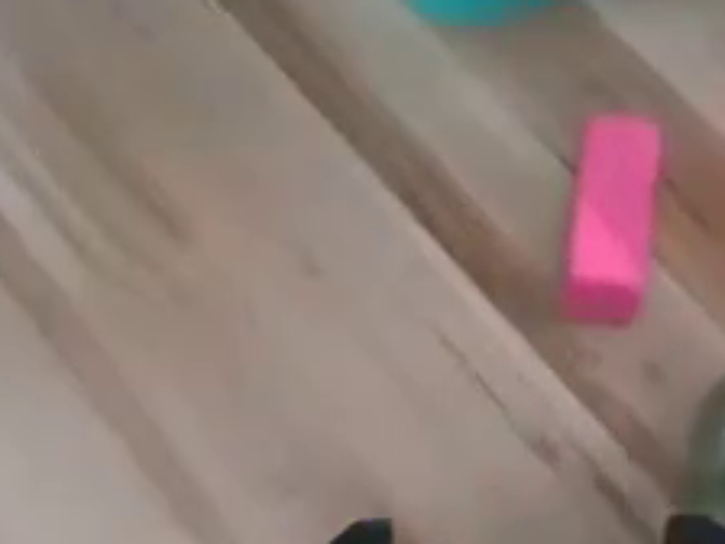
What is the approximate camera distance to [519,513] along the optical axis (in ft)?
0.844

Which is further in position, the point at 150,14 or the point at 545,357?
the point at 150,14

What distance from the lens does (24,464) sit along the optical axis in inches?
10.51

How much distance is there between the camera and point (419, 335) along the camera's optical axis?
0.919 ft

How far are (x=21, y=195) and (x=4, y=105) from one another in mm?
31

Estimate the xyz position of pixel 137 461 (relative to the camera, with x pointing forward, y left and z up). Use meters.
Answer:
(0.266, 0.056, -0.048)

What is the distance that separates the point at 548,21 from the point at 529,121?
1.43 inches

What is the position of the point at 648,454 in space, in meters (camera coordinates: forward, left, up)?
(0.263, -0.074, -0.047)

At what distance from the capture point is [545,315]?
0.923 feet

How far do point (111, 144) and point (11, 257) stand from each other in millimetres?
43

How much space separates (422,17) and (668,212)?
0.095m

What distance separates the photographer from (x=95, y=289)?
28.8 centimetres

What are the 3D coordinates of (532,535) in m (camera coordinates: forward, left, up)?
(0.255, -0.043, -0.066)

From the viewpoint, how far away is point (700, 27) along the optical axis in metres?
0.321

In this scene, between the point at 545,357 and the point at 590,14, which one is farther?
the point at 590,14

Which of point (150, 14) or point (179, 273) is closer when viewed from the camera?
point (179, 273)

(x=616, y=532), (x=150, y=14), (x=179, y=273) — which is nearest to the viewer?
(x=616, y=532)

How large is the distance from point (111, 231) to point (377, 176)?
0.246ft

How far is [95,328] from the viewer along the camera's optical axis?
0.283 meters

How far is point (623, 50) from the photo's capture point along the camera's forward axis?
318 millimetres

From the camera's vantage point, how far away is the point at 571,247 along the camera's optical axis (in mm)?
275

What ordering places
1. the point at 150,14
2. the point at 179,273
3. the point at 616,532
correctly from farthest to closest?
the point at 150,14, the point at 179,273, the point at 616,532

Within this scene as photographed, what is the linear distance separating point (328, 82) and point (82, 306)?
96 millimetres
